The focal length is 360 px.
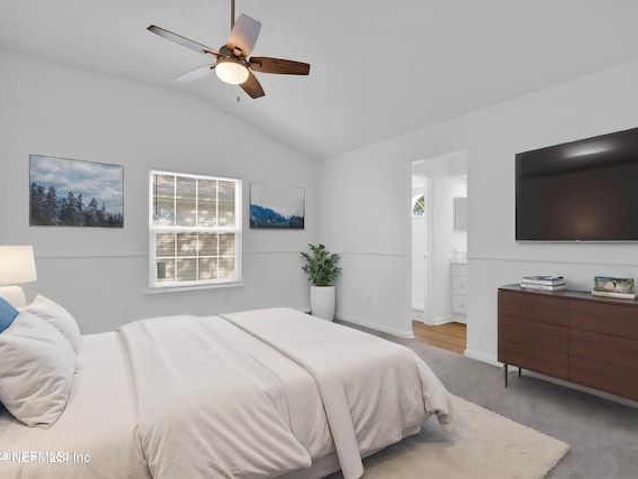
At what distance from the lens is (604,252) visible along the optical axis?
8.96 feet

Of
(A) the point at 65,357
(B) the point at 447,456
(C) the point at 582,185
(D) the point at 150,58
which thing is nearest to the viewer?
(A) the point at 65,357

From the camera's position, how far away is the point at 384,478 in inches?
72.1

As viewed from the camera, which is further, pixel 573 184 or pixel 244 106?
pixel 244 106

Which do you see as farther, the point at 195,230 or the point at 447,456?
the point at 195,230

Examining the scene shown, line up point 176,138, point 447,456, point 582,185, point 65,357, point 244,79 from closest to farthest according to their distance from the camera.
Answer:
1. point 65,357
2. point 447,456
3. point 244,79
4. point 582,185
5. point 176,138

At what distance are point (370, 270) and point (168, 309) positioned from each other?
2663 mm

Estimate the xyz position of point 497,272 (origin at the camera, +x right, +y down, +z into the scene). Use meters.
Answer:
(1.72, 0.31, 3.47)

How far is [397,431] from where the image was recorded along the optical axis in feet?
6.35

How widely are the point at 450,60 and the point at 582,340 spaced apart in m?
2.41

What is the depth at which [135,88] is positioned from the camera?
14.3ft

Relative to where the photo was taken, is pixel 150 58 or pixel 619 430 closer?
pixel 619 430

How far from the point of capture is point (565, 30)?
2507 mm

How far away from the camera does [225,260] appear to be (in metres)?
5.13

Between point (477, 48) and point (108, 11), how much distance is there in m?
3.13

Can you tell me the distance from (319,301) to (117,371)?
368 cm

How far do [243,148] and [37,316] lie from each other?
12.0 ft

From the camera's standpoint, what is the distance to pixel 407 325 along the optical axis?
14.7 ft

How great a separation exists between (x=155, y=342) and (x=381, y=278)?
10.4 ft

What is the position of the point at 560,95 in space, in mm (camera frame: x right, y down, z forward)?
(2006, -1193, 2974)

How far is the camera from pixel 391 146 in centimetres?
462

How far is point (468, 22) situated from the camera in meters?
2.66

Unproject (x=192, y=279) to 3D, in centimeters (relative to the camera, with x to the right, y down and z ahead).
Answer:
(-169, 54, 486)
